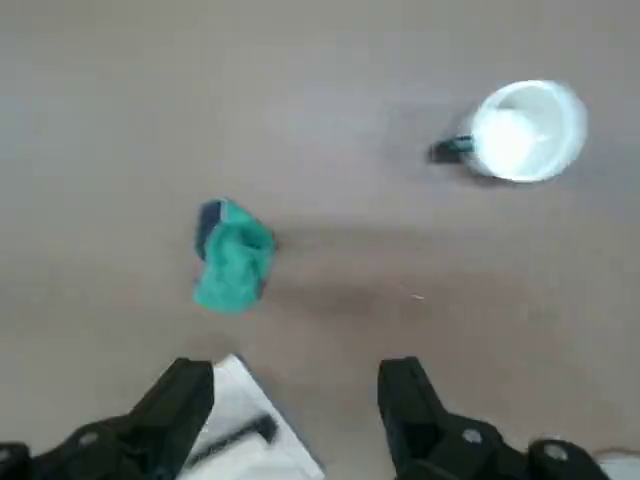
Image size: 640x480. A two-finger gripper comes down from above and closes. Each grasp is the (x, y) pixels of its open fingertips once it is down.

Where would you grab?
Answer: [[455, 103], [492, 129]]

